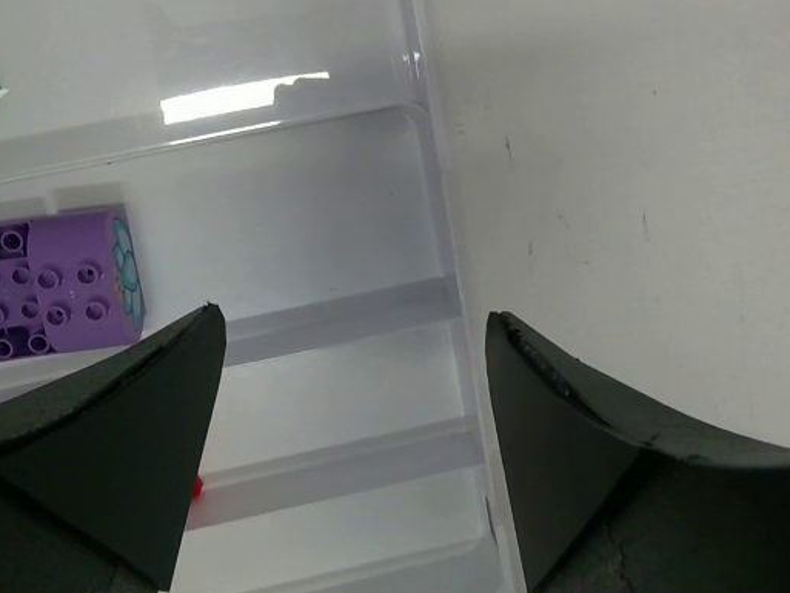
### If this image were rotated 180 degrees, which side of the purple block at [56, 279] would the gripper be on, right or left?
left

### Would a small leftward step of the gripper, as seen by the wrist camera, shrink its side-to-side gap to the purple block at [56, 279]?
yes

